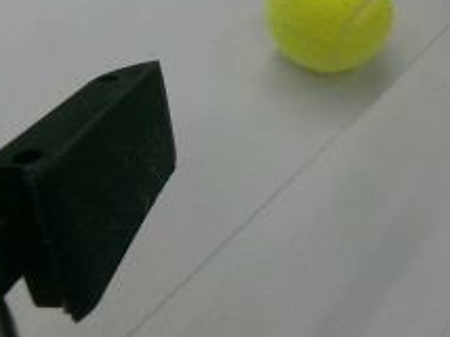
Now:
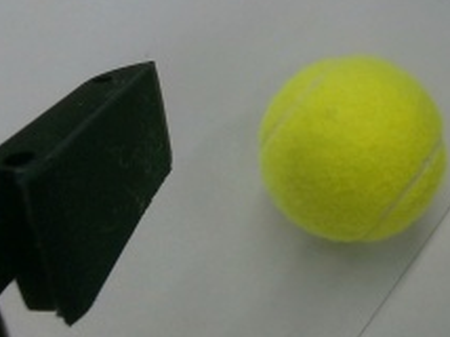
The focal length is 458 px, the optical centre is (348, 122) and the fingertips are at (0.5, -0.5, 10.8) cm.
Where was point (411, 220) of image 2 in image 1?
[370, 50]
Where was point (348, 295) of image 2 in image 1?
[327, 111]
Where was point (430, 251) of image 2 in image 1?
[389, 93]
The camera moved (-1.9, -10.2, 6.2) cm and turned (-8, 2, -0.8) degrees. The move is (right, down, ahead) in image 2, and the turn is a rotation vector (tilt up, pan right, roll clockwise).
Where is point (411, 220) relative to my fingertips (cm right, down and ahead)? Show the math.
Match in image 1: (370, 50)
Lens distortion: small
Without the rotation = (370, 50) rotated by (8, -2, 0.8) degrees = (356, -17)
Disparity in y = -17 - 220 = -237 px
Pixels from centre = -17 - 122 = -139 px
Depth = (focal length * move down - pixels from centre * move ahead) / disparity = (458 * (-10.2) - (-139) * 6.2) / (-237) = (-4671.6 - (-861.8)) / (-237) = -3809.8 / (-237) = 16.1 cm
Right of the camera = (x - centre x) * depth / focal length = (411 - 348) * 16.1 / 458 = 2.2 cm
Down from the camera = (y - centre y) * depth / focal length = (220 - 122) * 16.1 / 458 = 3.4 cm
From the fingertips = (right, down, depth) - fingertips = (2.2, 3.4, 16.1) - (0.5, -0.5, 10.8) = (1.7, 3.9, 5.3) cm
Would the fingertips close on that exact spot? no
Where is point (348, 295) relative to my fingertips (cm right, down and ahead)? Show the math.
Match in image 1: (327, 111)
Lens distortion: small
Without the rotation = (327, 111) rotated by (8, -2, 0.8) degrees = (311, 46)
Disparity in y = 46 - 295 = -249 px
Pixels from centre = 46 - 122 = -76 px
Depth = (focal length * move down - pixels from centre * move ahead) / disparity = (458 * (-10.2) - (-76) * 6.2) / (-249) = (-4671.6 - (-471.2)) / (-249) = -4200.4 / (-249) = 16.9 cm
Right of the camera = (x - centre x) * depth / focal length = (348 - 348) * 16.9 / 458 = 0.0 cm
Down from the camera = (y - centre y) * depth / focal length = (295 - 122) * 16.9 / 458 = 6.4 cm
From the fingertips = (right, down, depth) - fingertips = (0.0, 6.4, 16.9) - (0.5, -0.5, 10.8) = (-0.5, 6.9, 6.1) cm
Would the fingertips close on that exact spot? no
